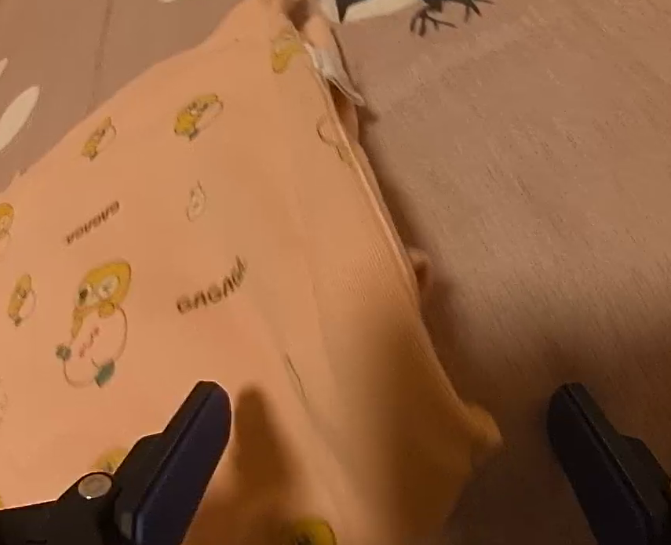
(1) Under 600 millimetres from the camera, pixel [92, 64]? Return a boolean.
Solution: True
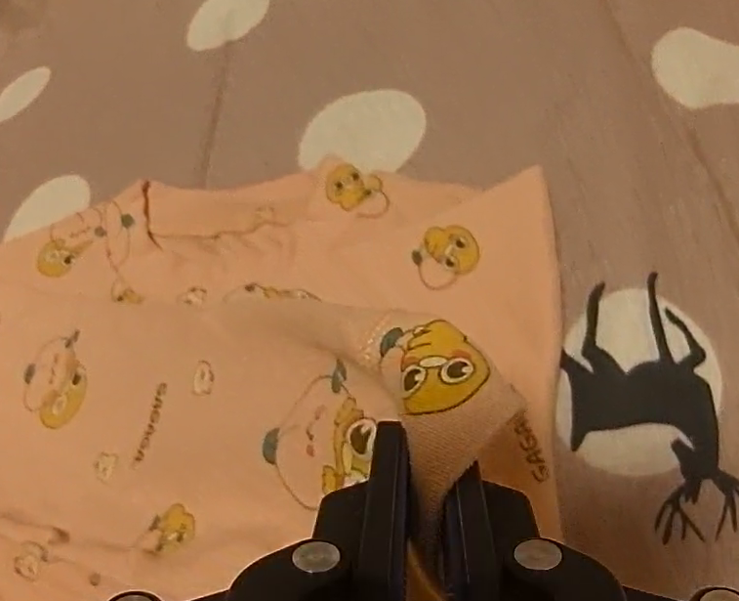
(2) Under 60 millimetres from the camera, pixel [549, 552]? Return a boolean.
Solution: False
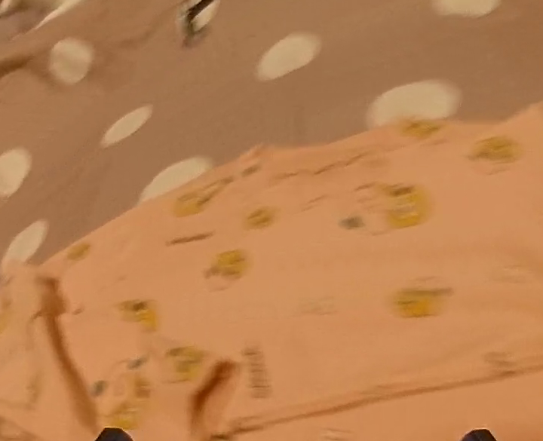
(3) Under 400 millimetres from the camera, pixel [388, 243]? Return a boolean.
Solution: True
